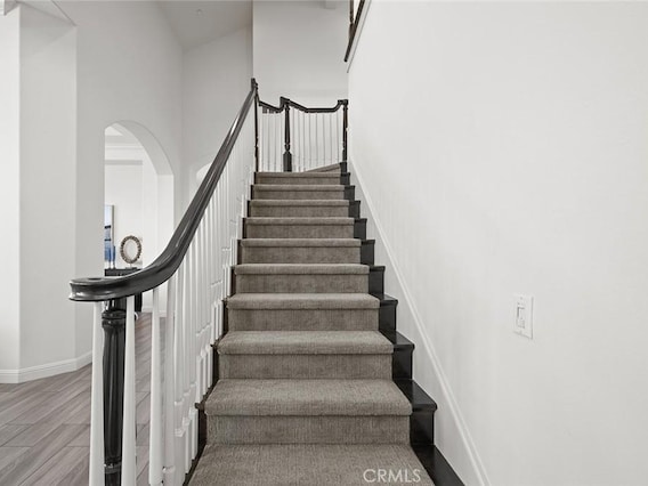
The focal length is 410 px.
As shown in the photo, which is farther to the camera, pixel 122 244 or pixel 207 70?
pixel 122 244

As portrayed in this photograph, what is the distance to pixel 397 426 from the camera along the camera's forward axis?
1.73 m

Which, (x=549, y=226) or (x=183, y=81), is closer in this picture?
(x=549, y=226)

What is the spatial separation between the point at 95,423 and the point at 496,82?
144 cm

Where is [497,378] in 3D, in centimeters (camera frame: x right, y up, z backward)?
(52, -41, -126)

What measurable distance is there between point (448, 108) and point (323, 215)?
1.92 m

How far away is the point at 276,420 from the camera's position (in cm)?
171

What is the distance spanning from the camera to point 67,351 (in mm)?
3672

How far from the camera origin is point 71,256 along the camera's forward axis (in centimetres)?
367

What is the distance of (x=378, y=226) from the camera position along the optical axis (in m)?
2.84

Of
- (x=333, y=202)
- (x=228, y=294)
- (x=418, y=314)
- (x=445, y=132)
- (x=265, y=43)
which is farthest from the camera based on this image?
(x=265, y=43)

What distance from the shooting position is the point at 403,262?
2267mm

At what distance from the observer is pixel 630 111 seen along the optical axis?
78 centimetres

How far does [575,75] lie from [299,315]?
1.70m

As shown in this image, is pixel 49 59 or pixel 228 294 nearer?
pixel 228 294

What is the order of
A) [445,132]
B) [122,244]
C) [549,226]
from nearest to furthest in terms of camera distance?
1. [549,226]
2. [445,132]
3. [122,244]

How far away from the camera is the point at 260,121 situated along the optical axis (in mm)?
6114

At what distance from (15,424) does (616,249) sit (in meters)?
3.24

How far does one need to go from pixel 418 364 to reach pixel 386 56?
187 cm

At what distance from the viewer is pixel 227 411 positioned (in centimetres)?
167

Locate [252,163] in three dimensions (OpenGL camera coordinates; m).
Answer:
(-0.68, 0.76, -3.95)

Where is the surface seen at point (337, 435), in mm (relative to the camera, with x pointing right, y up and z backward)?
(53, -796, -1719)

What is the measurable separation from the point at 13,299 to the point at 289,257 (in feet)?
8.02
